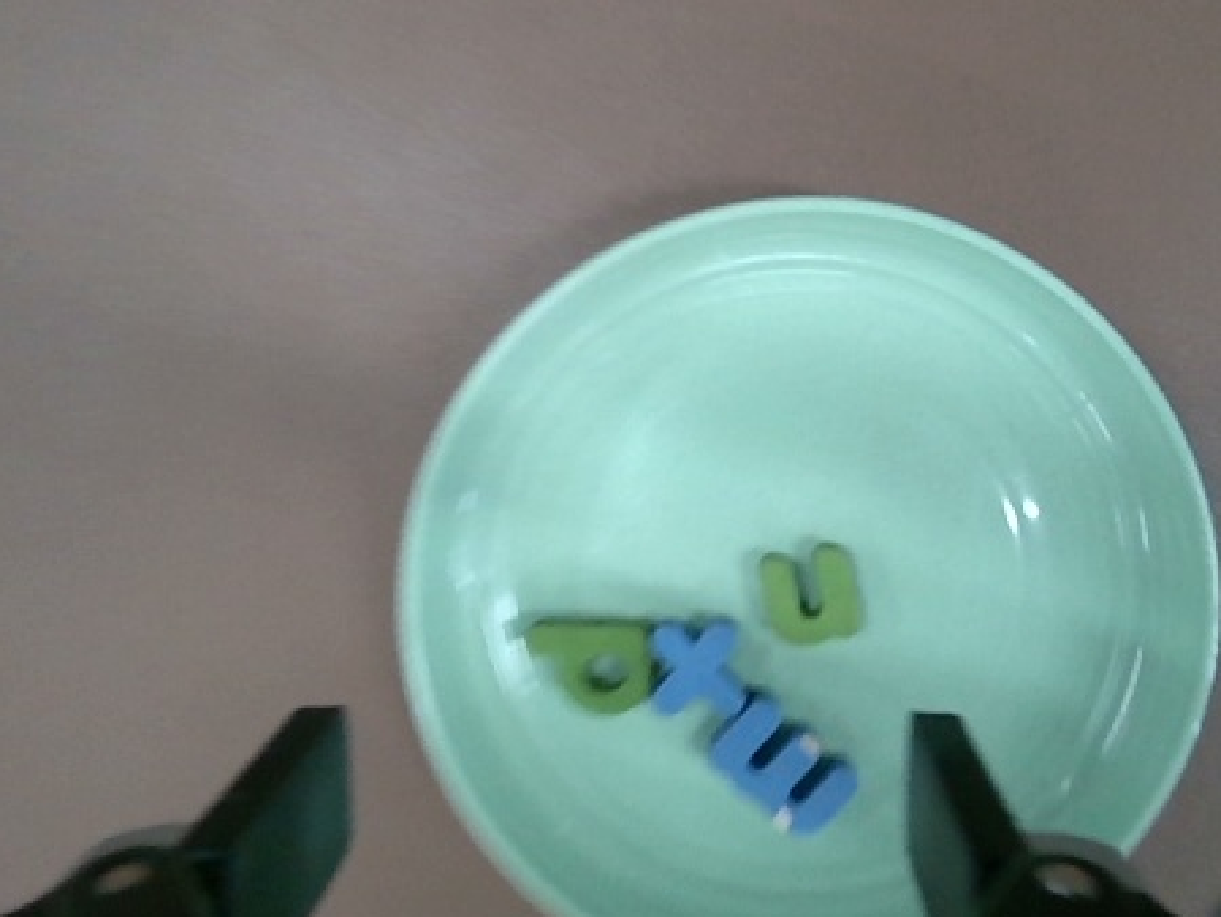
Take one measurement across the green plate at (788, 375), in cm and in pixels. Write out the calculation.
Physical size: about 20.0 cm
Edge pixels: (446, 791), (1154, 385)
Size in the image = sqrt((1154 - 446)^2 + (791 - 385)^2) = 816 px
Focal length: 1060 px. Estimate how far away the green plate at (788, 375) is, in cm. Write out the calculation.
Distance from the camera = focal length * physical size / size in the image = 1060 * 20.0 / 816 = 26.0 cm
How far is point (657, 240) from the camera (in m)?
0.253
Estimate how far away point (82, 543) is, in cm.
28.9
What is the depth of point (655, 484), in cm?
28.1
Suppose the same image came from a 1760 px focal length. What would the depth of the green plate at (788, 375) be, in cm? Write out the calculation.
Distance from the camera = focal length * physical size / size in the image = 1760 * 20.0 / 816 = 43.1 cm
